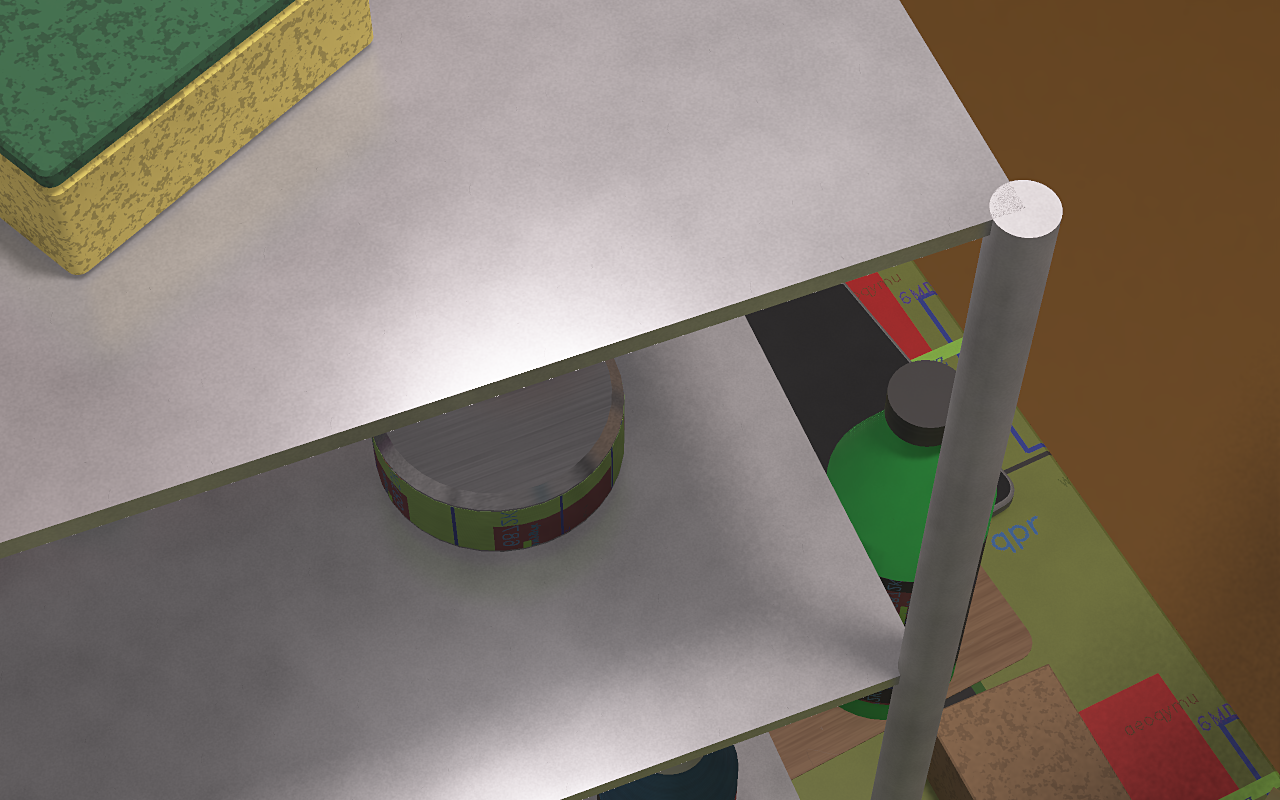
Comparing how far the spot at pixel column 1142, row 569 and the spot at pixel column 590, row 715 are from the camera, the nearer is the spot at pixel column 590, row 715.
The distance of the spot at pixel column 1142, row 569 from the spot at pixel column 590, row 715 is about 1.318m.
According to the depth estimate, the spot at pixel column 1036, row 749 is 1.010m from the camera.
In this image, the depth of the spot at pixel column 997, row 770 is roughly 1.004m.
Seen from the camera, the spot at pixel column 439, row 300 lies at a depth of 0.581m.
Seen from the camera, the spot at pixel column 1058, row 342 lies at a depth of 2.158m.
